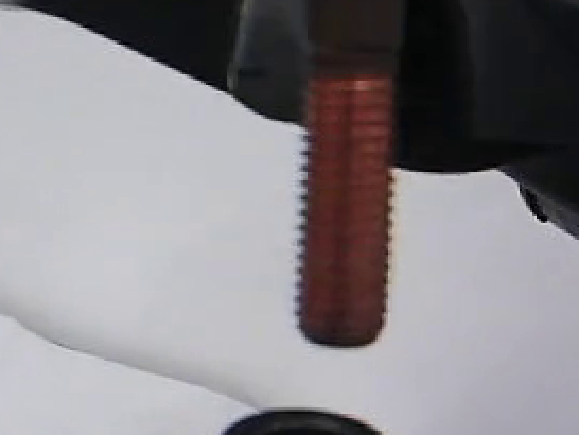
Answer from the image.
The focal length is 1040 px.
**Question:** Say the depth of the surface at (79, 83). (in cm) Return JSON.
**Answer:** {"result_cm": 68.1}

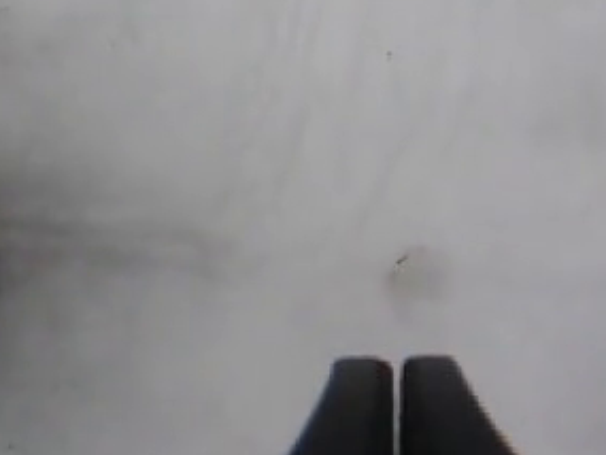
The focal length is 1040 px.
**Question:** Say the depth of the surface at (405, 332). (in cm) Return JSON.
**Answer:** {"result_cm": 26.7}

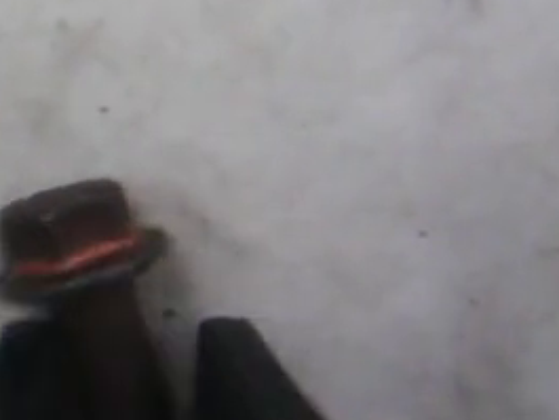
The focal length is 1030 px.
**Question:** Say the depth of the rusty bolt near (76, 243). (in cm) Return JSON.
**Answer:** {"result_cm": 10.8}

